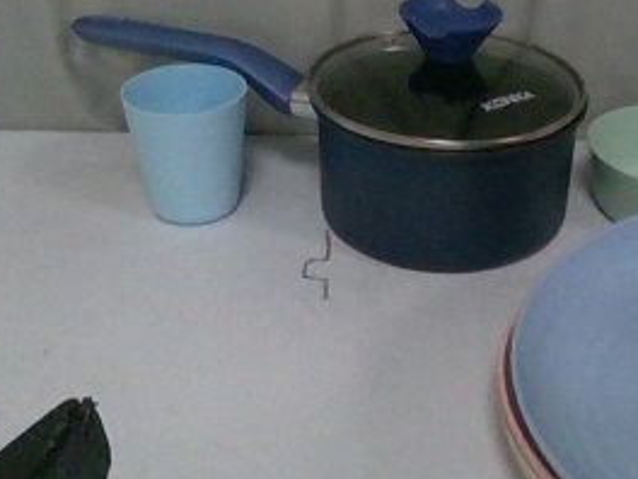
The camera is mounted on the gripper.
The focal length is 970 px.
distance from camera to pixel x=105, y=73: 69 cm
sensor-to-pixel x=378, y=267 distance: 58 cm
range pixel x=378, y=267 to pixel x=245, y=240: 9 cm
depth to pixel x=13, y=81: 69 cm
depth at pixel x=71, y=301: 56 cm
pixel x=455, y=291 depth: 56 cm
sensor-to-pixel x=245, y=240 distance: 60 cm
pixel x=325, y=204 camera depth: 61 cm
